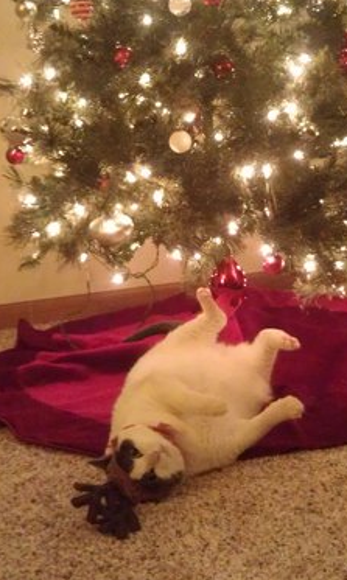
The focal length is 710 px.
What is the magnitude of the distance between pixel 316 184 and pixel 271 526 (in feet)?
2.18

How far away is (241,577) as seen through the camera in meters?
0.93

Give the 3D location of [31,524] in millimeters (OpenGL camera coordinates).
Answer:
(-207, -344, -1091)

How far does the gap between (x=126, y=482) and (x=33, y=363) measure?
0.64 metres

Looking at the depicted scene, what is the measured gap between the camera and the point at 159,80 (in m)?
1.35

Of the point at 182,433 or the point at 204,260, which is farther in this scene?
the point at 204,260

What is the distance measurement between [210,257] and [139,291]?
749mm

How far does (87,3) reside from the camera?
52.4 inches

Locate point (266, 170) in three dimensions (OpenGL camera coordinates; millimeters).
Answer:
(187, 241, -1397)

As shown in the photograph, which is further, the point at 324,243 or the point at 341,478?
the point at 324,243

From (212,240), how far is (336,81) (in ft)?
1.33

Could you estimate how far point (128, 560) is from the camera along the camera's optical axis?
989 millimetres

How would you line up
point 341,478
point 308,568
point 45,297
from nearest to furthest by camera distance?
point 308,568 < point 341,478 < point 45,297

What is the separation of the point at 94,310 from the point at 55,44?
3.09ft

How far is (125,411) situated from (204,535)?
25 centimetres

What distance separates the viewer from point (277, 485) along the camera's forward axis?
1135mm

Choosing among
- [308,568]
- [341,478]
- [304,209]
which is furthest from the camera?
[304,209]

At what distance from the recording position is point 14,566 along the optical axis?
997 mm

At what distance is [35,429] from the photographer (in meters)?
1.35

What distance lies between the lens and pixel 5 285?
212 cm

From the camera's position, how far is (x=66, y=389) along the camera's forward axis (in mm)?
1536

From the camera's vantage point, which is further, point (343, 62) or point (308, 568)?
point (343, 62)

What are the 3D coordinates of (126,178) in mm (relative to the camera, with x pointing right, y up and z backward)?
(-93, 225, -1410)
